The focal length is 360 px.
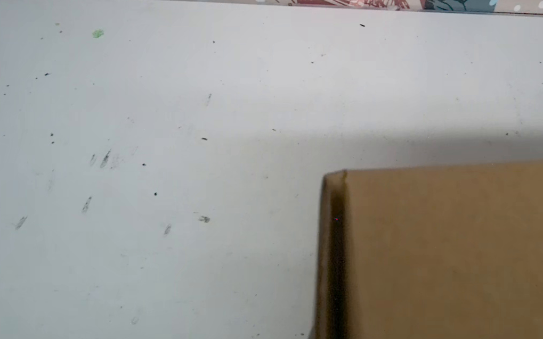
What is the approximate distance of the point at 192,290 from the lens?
0.776ft

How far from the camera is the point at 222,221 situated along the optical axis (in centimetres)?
26.0

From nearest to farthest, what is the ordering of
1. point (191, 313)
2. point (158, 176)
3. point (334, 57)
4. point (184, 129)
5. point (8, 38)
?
point (191, 313) → point (158, 176) → point (184, 129) → point (334, 57) → point (8, 38)

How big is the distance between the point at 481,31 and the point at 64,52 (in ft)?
1.403

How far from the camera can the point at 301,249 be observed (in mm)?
240

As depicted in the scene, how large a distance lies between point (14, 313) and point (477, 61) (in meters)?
0.394

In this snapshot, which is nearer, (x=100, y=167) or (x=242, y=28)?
(x=100, y=167)

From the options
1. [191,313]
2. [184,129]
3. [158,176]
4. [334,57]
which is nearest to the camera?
[191,313]

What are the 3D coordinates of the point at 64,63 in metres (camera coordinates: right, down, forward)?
(-0.193, -0.097, 0.382)

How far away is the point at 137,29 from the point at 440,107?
1.052 feet

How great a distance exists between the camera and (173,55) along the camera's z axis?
0.371 m

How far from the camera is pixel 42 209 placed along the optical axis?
286 mm

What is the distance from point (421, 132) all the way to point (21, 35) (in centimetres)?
41.3

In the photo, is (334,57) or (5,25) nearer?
(334,57)

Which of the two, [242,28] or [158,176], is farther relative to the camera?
[242,28]

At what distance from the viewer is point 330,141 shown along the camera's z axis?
0.286m

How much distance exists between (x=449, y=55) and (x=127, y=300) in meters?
0.327

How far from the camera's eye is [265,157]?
28.5 centimetres

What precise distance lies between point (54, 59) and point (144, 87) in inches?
4.14

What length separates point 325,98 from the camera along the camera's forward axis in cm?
31.5

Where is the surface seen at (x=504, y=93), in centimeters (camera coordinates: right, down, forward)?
(21.2, -6.4, 29.0)

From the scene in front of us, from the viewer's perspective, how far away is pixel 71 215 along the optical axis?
0.280m

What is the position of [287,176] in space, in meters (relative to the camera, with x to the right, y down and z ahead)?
(0.014, 0.004, 0.273)
